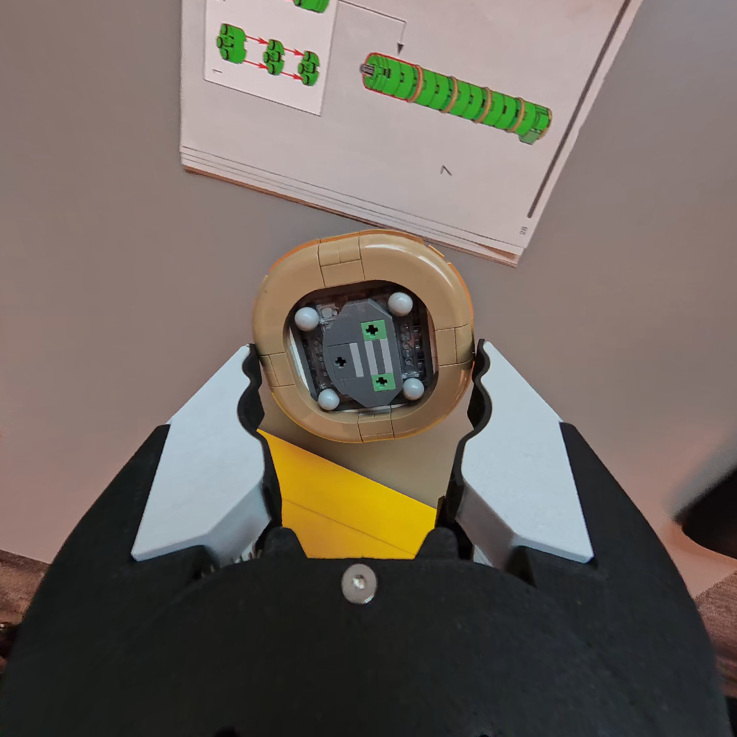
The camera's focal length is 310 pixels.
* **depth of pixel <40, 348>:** 8.1in
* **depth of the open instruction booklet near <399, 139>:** 5.6in
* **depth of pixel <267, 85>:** 5.4in
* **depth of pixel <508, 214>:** 6.0in
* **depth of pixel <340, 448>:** 8.8in
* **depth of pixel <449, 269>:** 4.7in
